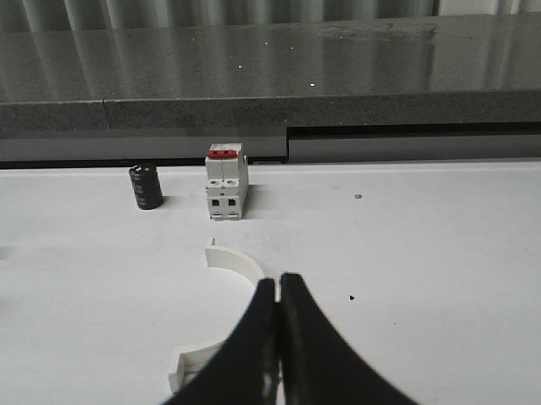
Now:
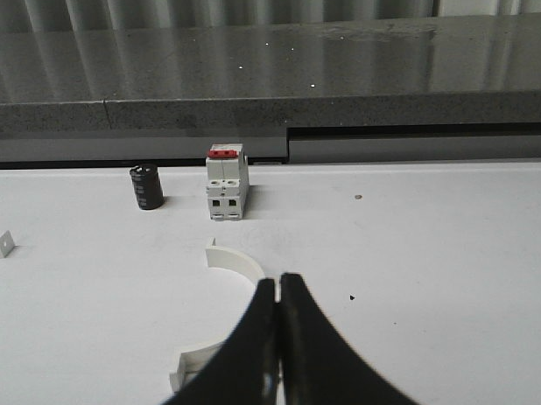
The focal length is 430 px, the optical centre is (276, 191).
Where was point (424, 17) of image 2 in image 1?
[423, 17]
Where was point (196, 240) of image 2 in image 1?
[195, 239]
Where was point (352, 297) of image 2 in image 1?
[352, 297]
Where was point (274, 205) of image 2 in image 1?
[274, 205]
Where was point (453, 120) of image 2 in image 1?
[453, 119]
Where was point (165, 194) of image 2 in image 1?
[164, 194]
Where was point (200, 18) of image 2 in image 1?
[199, 18]
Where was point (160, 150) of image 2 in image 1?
[159, 149]
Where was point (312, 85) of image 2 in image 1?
[312, 84]
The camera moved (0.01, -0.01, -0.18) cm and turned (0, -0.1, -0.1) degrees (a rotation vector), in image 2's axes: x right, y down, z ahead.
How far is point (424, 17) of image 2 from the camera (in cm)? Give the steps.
In image 1: (423, 17)
Lens distortion: small
Corrected for the turn = (423, 17) rotated by (0, 0.1, 0.1) degrees = (424, 17)
Disparity in x = 424 − 424 = 0 px, too small to triangulate
Depth ≈ 97.8 cm
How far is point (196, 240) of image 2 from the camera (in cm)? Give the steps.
In image 1: (195, 239)
Lens distortion: small
Corrected for the turn = (195, 239) rotated by (0, 0.1, 0.1) degrees = (196, 239)
Disparity in y = 239 − 240 = -1 px, too small to triangulate
Depth ≈ 44.3 cm
